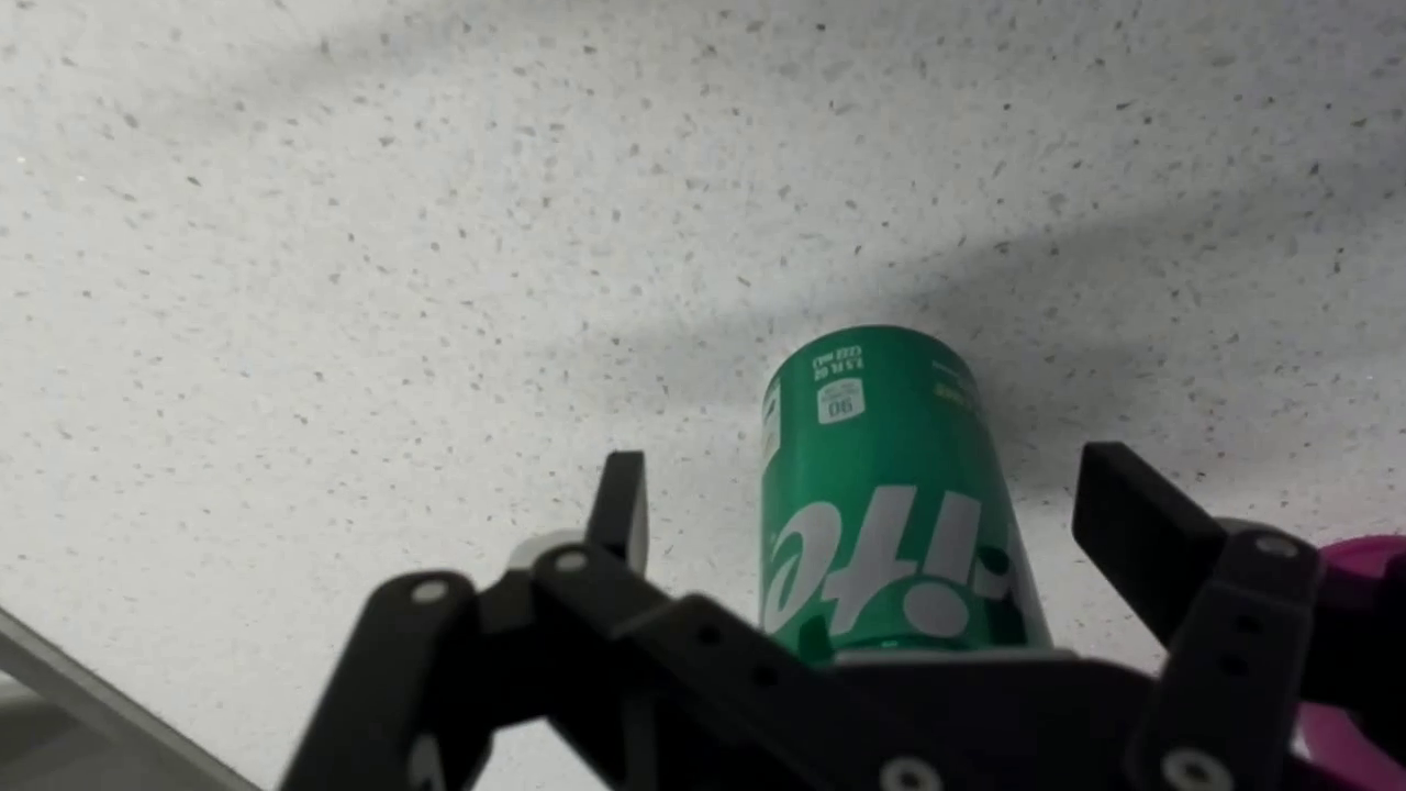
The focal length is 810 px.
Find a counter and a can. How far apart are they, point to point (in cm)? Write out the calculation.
Counter: at (386, 274), depth ≈ 21.3 cm
Can: at (885, 445), depth ≈ 17.8 cm
Gap in the image plane ≈ 13.2 cm
Depth gap = 21.3 - 17.8 = 3.5 cm
Total distance = √(gap in the image plane² + depth gap²) = √(13.2² + 3.5²) = 13.7 cm
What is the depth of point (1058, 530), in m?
0.26
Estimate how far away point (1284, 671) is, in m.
0.09
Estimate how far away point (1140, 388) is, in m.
0.22
